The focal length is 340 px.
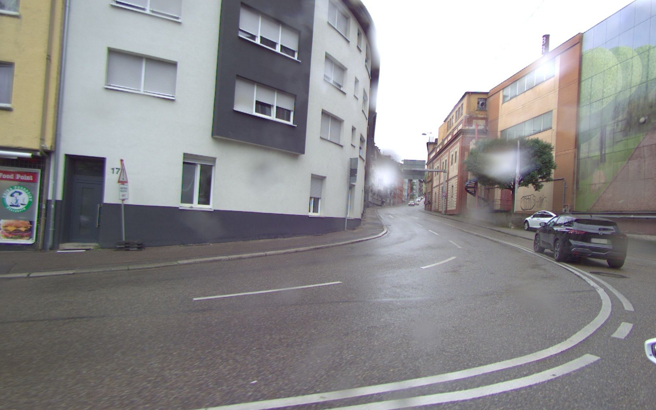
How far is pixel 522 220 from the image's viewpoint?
27.8 meters

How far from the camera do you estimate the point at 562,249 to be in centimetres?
1085

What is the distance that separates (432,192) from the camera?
2583 inches

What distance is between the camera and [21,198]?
1148cm

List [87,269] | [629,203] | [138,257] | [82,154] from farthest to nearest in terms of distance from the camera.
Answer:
1. [629,203]
2. [82,154]
3. [138,257]
4. [87,269]

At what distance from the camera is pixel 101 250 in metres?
11.1

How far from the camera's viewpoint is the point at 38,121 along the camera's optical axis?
1120cm

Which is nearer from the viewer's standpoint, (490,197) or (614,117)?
(614,117)

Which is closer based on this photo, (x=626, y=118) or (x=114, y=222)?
(x=114, y=222)

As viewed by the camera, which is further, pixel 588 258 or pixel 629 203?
pixel 629 203

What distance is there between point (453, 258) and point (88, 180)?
12.6 m

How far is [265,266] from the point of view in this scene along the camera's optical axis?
587 inches

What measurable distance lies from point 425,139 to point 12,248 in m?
73.9

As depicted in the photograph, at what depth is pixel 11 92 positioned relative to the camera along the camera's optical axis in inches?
434

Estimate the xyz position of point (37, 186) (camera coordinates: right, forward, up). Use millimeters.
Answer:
(-9730, 11509, 587)

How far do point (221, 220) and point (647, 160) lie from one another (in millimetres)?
29733

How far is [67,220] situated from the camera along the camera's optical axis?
11906 millimetres

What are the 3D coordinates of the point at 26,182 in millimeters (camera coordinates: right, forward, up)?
(-10077, 11493, 740)

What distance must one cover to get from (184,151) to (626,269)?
1518cm

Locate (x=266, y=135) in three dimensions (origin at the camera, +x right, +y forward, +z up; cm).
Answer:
(-260, 1457, 283)

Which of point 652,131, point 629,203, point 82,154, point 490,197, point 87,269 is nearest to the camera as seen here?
point 87,269

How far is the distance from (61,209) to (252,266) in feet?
22.6

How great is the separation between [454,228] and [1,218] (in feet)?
71.3
